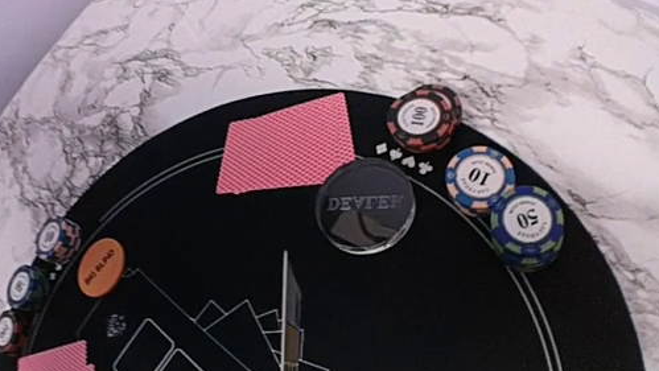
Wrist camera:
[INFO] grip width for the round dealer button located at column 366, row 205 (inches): 2.3
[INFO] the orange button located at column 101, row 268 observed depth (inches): 13.3
